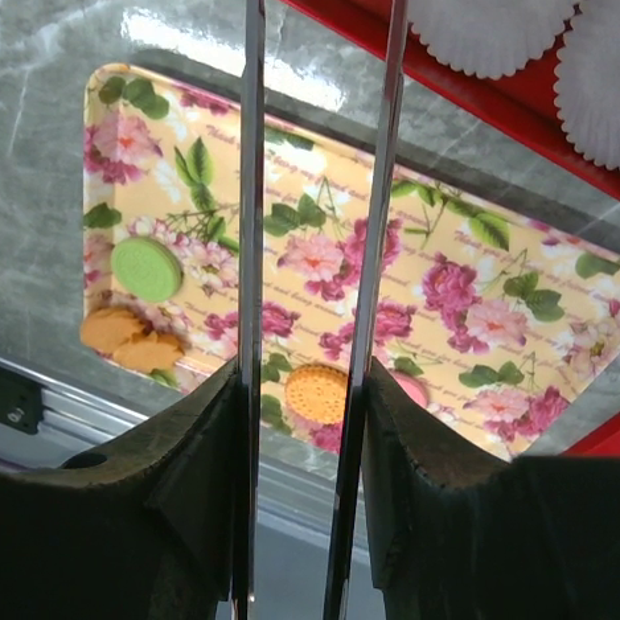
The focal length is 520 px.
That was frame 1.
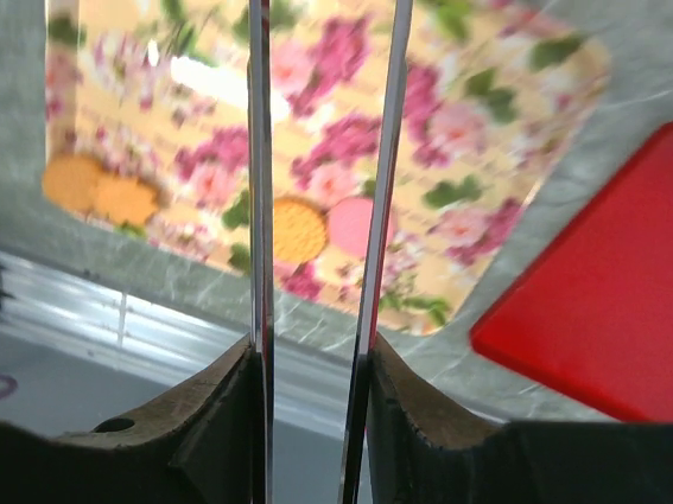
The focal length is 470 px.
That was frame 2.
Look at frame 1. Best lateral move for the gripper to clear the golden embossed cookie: right.
